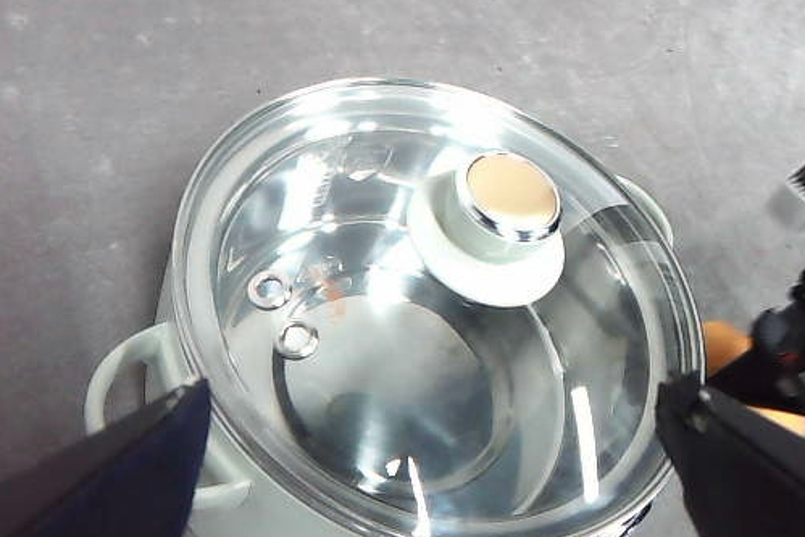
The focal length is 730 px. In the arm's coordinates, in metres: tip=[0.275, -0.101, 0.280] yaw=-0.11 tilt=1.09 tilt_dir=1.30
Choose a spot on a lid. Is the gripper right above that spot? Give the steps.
Lid: pixel (425, 333)
Going straight down, the gripper lands: below the image
Offset right in the image ~ 0.061 m
Offset up in the image ~ 0.174 m
Image right, in the arm's axes = (cos(yaw), sin(yaw)) = (cos(-0.11), sin(-0.11)) = (0.994, -0.110)
Image up, in the arm's axes = (-sin(yaw), cos(yaw)) = (0.110, 0.994)
Move = offset right * image right + offset up * image up = 0.061 * (0.994, -0.110) + 0.174 * (0.110, 0.994) = (0.080, 0.166) m
Goal = tip + move = (0.275, -0.101) + (0.080, 0.166) = (0.355, 0.065) m
Length of the move = sqrt(0.080**2 + 0.166**2) = 0.184 m
Lined up (within 0.02 m)? 0.184 >= 0.02, so no
